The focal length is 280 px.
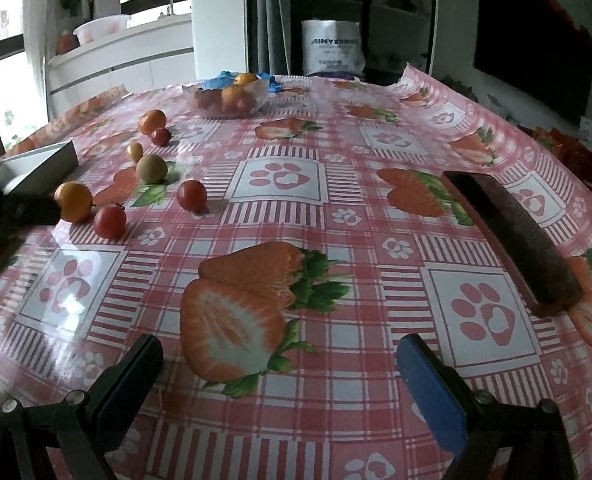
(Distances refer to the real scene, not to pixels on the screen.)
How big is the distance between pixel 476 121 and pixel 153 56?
1604 mm

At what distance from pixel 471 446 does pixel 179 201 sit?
20.1 centimetres

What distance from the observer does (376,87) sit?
0.611 m

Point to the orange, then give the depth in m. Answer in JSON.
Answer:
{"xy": [74, 201], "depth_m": 0.164}

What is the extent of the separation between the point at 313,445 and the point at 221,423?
3.6 centimetres

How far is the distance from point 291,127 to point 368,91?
367 mm

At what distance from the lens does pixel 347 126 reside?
1.111ft

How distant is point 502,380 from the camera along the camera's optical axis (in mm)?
97

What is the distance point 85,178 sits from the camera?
0.240 m

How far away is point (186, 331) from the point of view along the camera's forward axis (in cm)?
11.6

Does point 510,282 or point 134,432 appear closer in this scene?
point 134,432

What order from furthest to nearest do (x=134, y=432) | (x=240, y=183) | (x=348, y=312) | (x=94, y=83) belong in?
(x=94, y=83), (x=240, y=183), (x=348, y=312), (x=134, y=432)

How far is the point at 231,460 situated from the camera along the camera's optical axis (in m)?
0.074

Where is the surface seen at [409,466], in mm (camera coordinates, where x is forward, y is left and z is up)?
(73, -46, -85)

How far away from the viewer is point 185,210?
190mm

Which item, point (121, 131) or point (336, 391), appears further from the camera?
point (121, 131)

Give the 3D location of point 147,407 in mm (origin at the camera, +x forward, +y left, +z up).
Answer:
(86, 60, -68)

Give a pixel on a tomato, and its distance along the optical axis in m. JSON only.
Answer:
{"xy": [110, 221], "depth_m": 0.155}

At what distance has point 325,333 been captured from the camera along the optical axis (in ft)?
0.394
